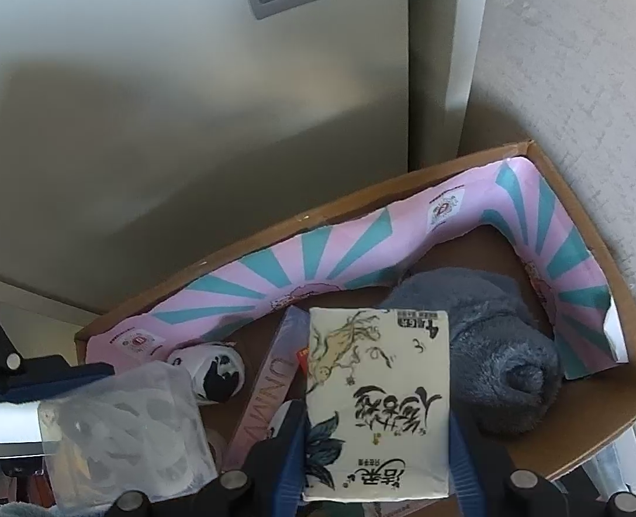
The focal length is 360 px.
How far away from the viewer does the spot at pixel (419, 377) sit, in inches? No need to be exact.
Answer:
about 4 inches
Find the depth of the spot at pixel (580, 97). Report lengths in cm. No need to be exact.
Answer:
about 13 centimeters
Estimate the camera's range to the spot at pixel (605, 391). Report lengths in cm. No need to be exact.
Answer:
about 15 centimeters
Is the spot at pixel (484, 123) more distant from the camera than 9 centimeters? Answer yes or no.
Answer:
yes
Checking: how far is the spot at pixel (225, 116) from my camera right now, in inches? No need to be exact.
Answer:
about 9 inches
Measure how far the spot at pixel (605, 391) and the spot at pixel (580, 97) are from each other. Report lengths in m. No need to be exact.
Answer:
about 0.16 meters
